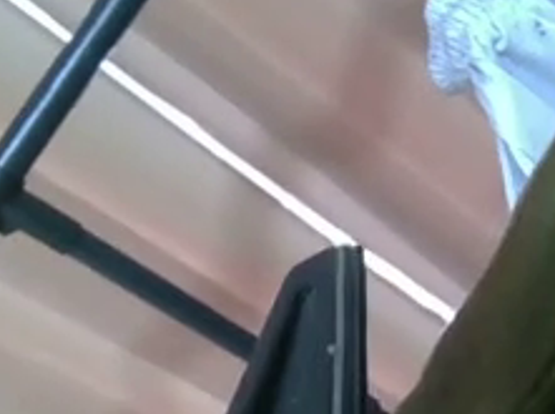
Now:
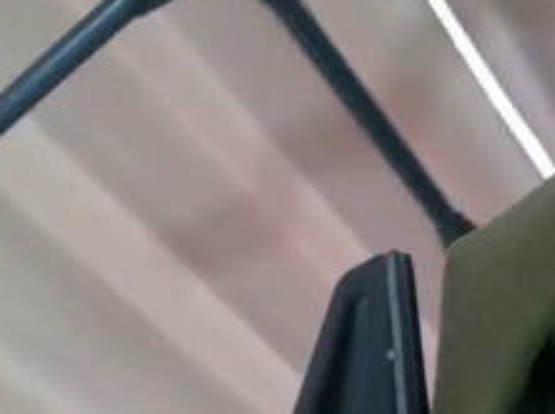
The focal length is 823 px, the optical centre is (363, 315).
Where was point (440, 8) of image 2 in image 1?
[253, 175]
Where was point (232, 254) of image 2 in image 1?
out of view
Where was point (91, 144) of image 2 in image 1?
out of view
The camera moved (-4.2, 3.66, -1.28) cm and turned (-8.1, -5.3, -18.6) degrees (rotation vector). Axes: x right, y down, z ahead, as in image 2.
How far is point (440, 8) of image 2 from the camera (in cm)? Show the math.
In image 1: (253, 175)
Lens distortion: small
Without the rotation = (253, 175) rotated by (8.1, 5.3, 18.6) degrees = (397, 38)
Disparity in x = 397 − 440 = -43 px
Pixels from centre = 397 − 363 = 34 px
Depth = (focal length × move right − pixels from centre × move ahead) ÷ disparity = (823 × (-4.2) − 34 × (-1.28)) ÷ (-43) = (-3456.6 − (-43.52)) ÷ (-43) = -3413.08 ÷ (-43) = 79.4 cm
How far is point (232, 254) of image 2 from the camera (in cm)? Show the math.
In image 1: out of view, so can't triangulate
Depth by eye ≈ 93.0 cm
